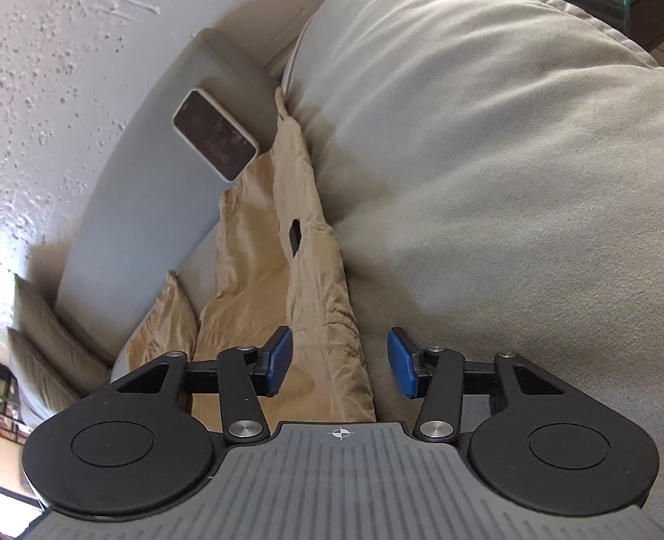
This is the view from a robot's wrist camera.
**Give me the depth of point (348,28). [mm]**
That's 309 mm.

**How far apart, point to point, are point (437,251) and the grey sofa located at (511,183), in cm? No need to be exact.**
About 5 cm, straight-line.

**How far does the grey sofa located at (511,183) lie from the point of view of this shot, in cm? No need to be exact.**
The camera is 13 cm from the grey sofa located at (511,183).

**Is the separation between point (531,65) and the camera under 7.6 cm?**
No

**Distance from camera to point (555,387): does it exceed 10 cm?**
No

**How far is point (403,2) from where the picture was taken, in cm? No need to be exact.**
The camera is 24 cm from point (403,2).

